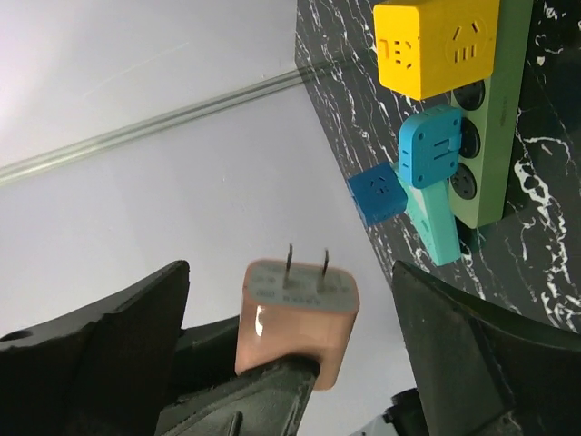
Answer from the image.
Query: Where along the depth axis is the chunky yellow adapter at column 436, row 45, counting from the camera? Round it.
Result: 22 cm
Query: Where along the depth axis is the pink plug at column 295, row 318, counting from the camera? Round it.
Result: 12 cm
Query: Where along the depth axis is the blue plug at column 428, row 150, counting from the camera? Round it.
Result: 30 cm
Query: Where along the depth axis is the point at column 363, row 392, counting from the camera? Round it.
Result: 83 cm
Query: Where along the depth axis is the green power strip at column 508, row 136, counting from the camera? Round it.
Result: 29 cm
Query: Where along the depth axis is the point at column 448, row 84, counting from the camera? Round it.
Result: 24 cm
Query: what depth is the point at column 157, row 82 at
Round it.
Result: 78 cm
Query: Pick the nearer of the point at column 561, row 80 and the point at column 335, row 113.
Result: the point at column 561, row 80
